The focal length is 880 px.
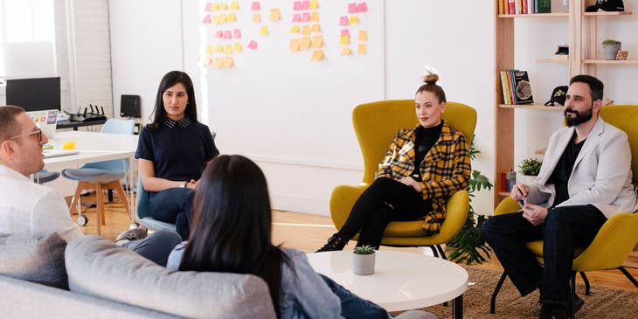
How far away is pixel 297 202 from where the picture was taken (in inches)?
272

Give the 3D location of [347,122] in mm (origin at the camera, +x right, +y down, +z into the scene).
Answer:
(209, -270, 6477)

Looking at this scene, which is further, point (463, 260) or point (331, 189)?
point (331, 189)

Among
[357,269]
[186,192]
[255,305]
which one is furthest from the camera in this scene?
[186,192]

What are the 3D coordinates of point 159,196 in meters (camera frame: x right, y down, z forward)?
(-0.82, 0.19, 4.52)

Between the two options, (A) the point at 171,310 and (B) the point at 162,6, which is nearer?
(A) the point at 171,310

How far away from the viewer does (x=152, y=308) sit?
203 cm

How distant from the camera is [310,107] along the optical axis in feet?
21.9

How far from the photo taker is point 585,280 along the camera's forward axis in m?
4.46

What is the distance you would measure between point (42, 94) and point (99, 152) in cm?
121

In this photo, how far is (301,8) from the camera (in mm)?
6559

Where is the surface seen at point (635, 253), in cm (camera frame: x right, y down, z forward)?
(179, 53, 496)

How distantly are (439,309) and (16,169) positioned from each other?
7.20 feet

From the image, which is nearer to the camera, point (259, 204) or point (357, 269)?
point (259, 204)

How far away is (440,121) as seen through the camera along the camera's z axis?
186 inches

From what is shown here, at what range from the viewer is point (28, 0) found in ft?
24.2

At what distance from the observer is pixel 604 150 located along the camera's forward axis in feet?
13.5

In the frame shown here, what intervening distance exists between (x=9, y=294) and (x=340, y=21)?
437 cm

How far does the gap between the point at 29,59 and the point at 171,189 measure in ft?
11.4

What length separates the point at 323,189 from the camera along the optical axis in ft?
22.0

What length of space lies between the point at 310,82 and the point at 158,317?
15.6 ft

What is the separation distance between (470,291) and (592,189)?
2.82 feet

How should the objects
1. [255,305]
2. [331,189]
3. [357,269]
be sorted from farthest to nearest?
[331,189] > [357,269] > [255,305]
